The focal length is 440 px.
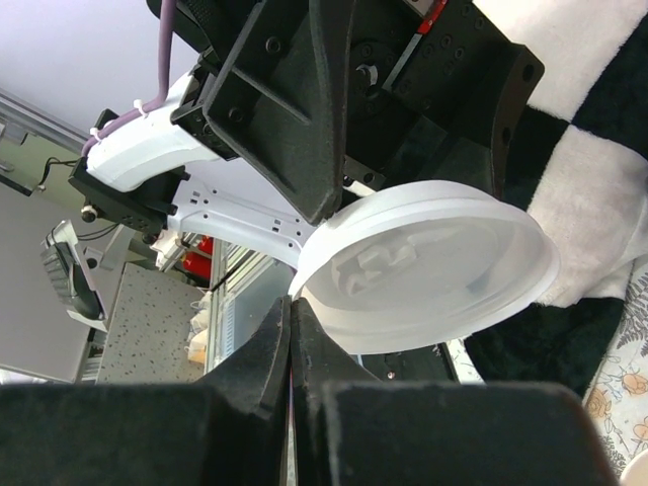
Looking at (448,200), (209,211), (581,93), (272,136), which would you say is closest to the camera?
(448,200)

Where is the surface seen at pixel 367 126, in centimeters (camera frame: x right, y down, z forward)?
(2.1, -5.8, 22.2)

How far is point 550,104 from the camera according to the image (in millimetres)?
381

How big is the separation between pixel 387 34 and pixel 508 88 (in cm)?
6.1

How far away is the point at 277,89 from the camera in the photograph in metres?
0.163

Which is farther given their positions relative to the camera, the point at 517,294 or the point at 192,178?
the point at 192,178

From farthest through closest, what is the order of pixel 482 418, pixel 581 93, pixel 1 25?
pixel 1 25
pixel 581 93
pixel 482 418

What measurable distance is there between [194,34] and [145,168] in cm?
19.1

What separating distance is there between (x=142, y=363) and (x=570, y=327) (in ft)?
7.708

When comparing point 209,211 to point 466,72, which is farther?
point 209,211

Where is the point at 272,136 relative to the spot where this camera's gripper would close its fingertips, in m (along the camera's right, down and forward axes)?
(-0.008, -0.059, 0.010)

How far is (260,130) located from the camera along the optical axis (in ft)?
0.548

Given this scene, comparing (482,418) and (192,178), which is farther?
(192,178)

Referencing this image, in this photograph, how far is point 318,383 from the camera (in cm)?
7.5

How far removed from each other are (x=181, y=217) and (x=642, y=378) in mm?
477

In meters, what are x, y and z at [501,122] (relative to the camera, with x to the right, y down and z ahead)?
(0.081, -0.056, 0.207)

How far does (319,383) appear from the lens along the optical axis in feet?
0.245

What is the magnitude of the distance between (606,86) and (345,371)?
39.4 cm

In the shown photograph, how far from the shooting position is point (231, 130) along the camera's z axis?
0.549 feet

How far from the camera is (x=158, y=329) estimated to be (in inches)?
98.02

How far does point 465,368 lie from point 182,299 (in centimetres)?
243.0

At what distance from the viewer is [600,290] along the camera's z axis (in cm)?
42.0

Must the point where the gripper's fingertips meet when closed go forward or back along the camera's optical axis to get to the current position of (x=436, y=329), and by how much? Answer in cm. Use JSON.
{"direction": "forward", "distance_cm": 3.8}

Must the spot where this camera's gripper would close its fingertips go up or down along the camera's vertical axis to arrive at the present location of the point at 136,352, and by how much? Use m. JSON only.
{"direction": "down", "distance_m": 0.588}

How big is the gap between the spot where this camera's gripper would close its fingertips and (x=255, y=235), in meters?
0.389

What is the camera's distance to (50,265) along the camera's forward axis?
2.485ft

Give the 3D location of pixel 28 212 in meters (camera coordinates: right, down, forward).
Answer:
(-1.321, -0.139, 1.861)
